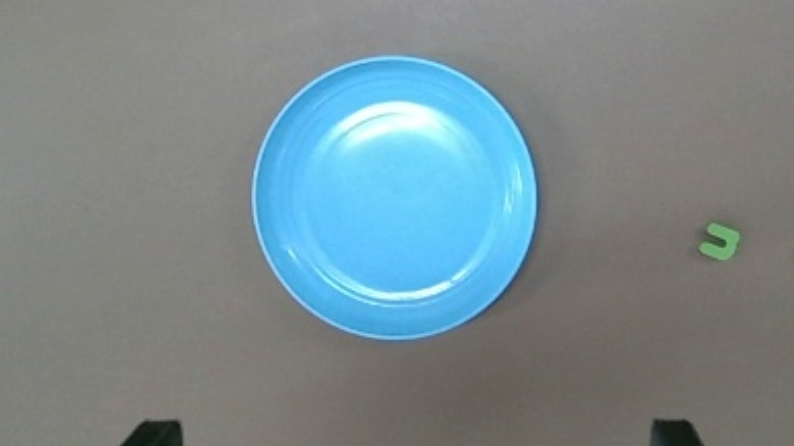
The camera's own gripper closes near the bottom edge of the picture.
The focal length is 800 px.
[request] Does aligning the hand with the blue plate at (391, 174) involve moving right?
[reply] no
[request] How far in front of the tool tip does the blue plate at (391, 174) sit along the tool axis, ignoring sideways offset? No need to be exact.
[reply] The blue plate at (391, 174) is 40 cm ahead.
